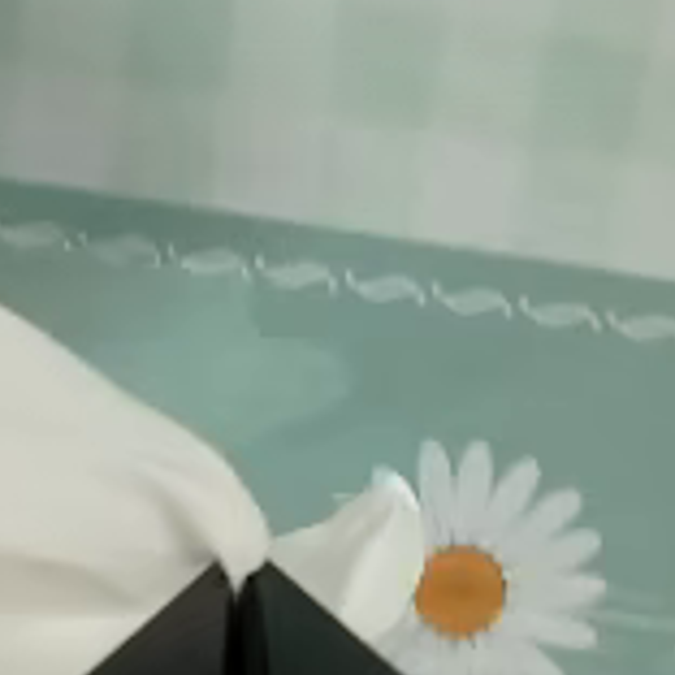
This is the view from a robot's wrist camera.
### Can you tell if point (534, 339) is more than 20 centimeters away from the camera? (yes/no)
Yes

### I want to know how far point (599, 15) is from the camera.
41.2 centimeters

### What is the true 3D distance from point (274, 45) to point (49, 287)?
13.2 centimeters

### What depth does the camera see point (292, 136) at?
40.3 centimeters

### Determine whether point (305, 408) is positioned at a distance of less than 20 centimeters from the camera. (yes/no)
No

### Has point (274, 45) got more than 20 centimeters of space between it and the camera? (yes/no)
Yes

